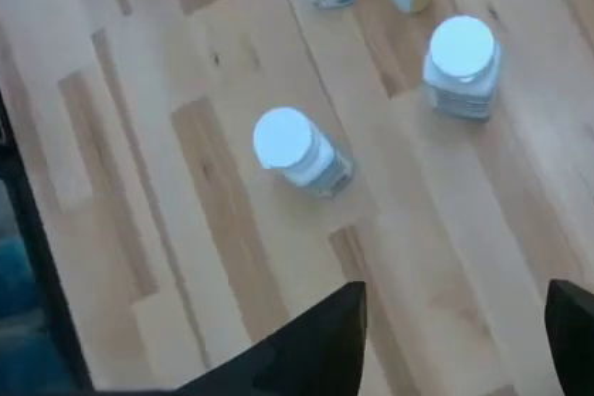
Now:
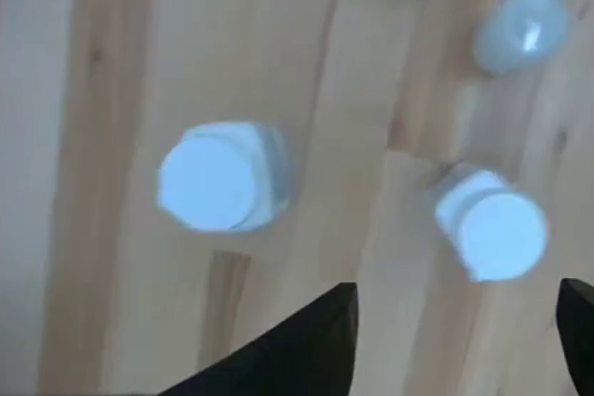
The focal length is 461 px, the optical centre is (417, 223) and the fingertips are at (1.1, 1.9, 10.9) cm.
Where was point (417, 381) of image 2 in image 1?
[528, 239]
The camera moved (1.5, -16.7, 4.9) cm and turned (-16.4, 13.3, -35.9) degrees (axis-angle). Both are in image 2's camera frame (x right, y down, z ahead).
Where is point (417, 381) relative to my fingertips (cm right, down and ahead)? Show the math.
Same point in image 1: (528, 239)
Lens distortion: small
Corrected for the turn = (528, 239) rotated by (16.4, -13.3, 35.9) degrees = (436, 144)
Parallax in y = 144 − 381 = -237 px
Pixels from centre = 144 − 223 = -79 px
Depth = (focal length × move down − pixels from centre × move ahead) ÷ parallax = (461 × (-16.7) − (-79) × 4.9) ÷ (-237) = (-7698.7 − (-387.1)) ÷ (-237) = -7311.6 ÷ (-237) = 30.9 cm
Right of the camera = (x − centre x) × depth ÷ focal length = (417 − 417) × 30.9 ÷ 461 = 0.0 cm
Down from the camera = (y − centre y) × depth ÷ focal length = (381 − 223) × 30.9 ÷ 461 = 10.6 cm
Offset = (right, down, depth) − fingertips = (0.0, 10.6, 30.9) − (1.1, 1.9, 10.9) = (-1.1, 8.7, 20.0) cm
Is that point where the fingertips would close? no
